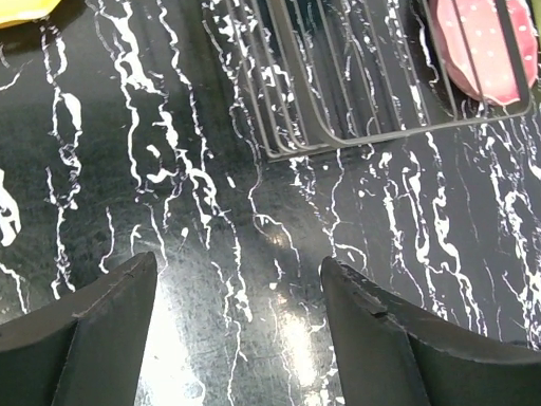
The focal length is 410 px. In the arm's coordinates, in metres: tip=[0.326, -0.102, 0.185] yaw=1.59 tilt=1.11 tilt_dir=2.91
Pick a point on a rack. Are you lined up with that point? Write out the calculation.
Rack: at (341, 68)
Going straight down, the gripper lands at: (136, 279)
Error right in the picture ≈ 0.195 m
Error up in the picture ≈ 0.219 m
Picture right, in the arm's axes = (cos(yaw), sin(yaw)) = (cos(1.59), sin(1.59)) = (-0.019, 1.000)
Picture up, in the arm's axes = (-sin(yaw), cos(yaw)) = (-1.000, -0.019)
Move = error right · picture right + error up · picture up = 0.195 · (-0.019, 1.000) + 0.219 · (-1.000, -0.019) = (-0.223, 0.191) m
Target = tip + move = (0.326, -0.102) + (-0.223, 0.191) = (0.103, 0.089) m
Length of the move = √((-0.223)² + 0.191²) = 0.294 m
Lined up (within 0.02 m)? 0.294 ≥ 0.02, so no
